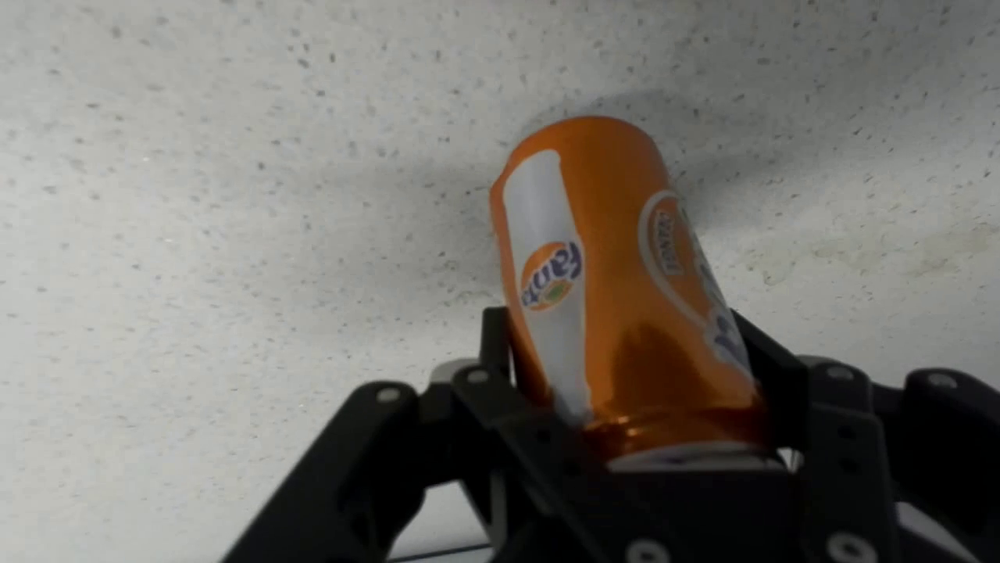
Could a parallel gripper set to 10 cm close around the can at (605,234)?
Yes

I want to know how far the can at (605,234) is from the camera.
5.6 in

